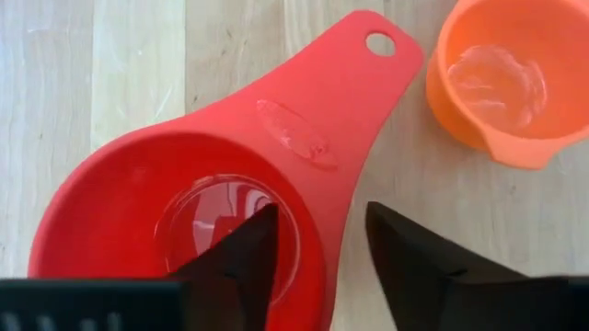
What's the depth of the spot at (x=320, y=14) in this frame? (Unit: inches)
5.4 in
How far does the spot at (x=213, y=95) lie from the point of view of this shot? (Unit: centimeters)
13.7 cm
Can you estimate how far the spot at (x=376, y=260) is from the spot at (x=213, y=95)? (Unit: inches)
3.9 in
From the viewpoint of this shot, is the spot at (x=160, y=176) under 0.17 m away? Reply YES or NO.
YES
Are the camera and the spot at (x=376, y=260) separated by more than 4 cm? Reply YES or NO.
YES
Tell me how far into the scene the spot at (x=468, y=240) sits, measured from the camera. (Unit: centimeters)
12.4 cm
